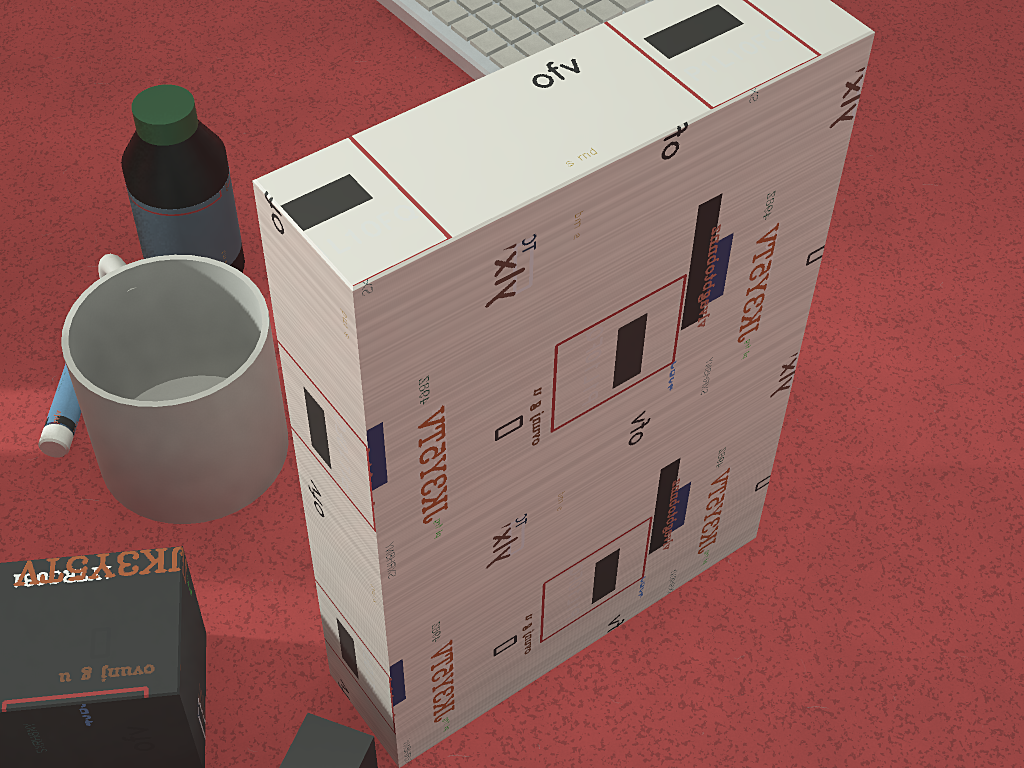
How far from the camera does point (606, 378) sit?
0.530m

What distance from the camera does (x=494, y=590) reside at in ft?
1.909

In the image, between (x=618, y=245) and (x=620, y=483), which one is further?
(x=620, y=483)

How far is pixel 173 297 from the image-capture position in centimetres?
72.1

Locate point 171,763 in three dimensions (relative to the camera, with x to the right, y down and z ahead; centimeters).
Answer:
(-13.8, 15.4, 61.9)

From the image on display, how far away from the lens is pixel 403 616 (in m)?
0.551

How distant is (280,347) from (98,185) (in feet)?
1.338

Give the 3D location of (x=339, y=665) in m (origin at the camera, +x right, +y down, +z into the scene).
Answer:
(-0.072, 0.117, 0.638)

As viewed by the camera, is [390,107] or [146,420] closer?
[146,420]

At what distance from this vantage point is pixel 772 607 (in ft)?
2.253

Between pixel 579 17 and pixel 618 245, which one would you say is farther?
pixel 579 17

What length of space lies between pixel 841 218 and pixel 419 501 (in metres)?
0.425

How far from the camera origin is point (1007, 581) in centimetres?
69.7

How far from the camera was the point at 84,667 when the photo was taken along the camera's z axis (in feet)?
1.918

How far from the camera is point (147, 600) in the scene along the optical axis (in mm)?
604

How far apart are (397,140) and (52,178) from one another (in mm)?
469

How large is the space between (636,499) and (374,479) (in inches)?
6.15

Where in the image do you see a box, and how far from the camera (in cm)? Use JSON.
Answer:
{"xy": [551, 340], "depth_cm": 49.2}

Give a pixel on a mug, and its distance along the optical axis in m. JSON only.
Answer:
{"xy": [173, 355], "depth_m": 0.751}
